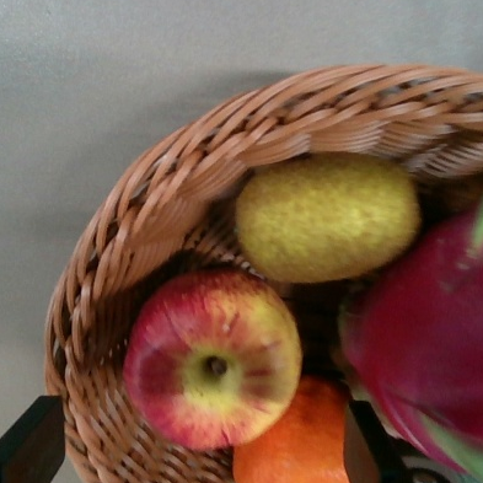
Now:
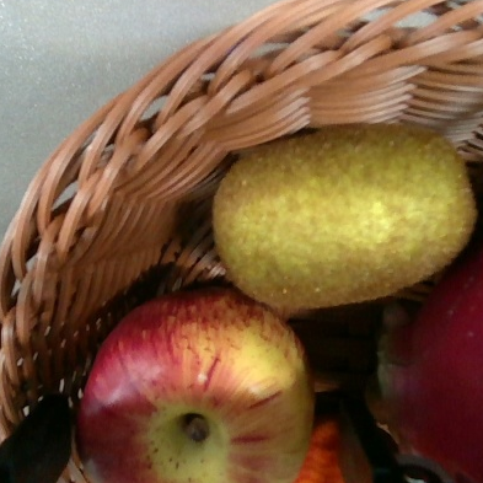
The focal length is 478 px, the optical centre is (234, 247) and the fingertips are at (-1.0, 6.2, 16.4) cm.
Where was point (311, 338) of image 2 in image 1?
[296, 311]
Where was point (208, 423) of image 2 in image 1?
[226, 363]
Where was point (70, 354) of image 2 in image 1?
[118, 312]
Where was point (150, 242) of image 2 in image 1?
[180, 232]
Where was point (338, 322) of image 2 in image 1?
[317, 301]
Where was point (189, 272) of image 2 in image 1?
[206, 256]
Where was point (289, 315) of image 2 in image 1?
[281, 292]
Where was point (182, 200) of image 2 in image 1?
[209, 201]
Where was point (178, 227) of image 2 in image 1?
[201, 221]
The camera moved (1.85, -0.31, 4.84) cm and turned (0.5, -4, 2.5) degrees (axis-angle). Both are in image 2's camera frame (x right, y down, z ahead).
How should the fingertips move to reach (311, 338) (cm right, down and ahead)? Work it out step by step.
In image 1: (296, 311)
Lens distortion: small
Corrected for the turn = (296, 311) rotated by (-0.5, 4, -2.5) degrees = (333, 312)
Parallax in y = 312 - 338 = -26 px
Pixels from centre = 312 - 247 = 65 px
Depth = (focal length * move down - pixels from centre * move ahead) / parallax = (478 * (-0.31) - 65 * 4.84) / (-26) = (-148.18 - 314.6) / (-26) = -462.78 / (-26) = 17.8 cm
Right of the camera = (x - centre x) * depth / focal length = (311 - 234) * 17.8 / 478 = 2.9 cm
Down from the camera = (y - centre y) * depth / focal length = (338 - 247) * 17.8 / 478 = 3.4 cm
From the fingertips = (right, down, depth) - fingertips = (2.9, 3.4, 17.8) - (-1.0, 6.2, 16.4) = (3.9, -2.8, 1.4) cm
Would the fingertips close on that exact spot? no
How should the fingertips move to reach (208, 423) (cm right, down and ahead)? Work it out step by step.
In image 1: (226, 363)
Lens distortion: small
Corrected for the turn = (226, 363) rotated by (-0.5, 4, -2.5) degrees = (265, 367)
Parallax in x = 265 - 208 = 57 px
Pixels from centre = 265 - 234 = 31 px
Depth = (focal length * move right - pixels from centre * move ahead) / parallax = (478 * 1.85 - 31 * 4.84) / 57 = (884.3 - 150.04) / 57 = 734.26 / 57 = 12.9 cm
Right of the camera = (x - centre x) * depth / focal length = (208 - 234) * 12.9 / 478 = -0.7 cm
Down from the camera = (y - centre y) * depth / focal length = (423 - 247) * 12.9 / 478 = 4.7 cm
From the fingertips = (right, down, depth) - fingertips = (-0.7, 4.7, 12.9) - (-1.0, 6.2, 16.4) = (0.3, -1.5, -3.5) cm
Would the fingertips close on that exact spot? maybe
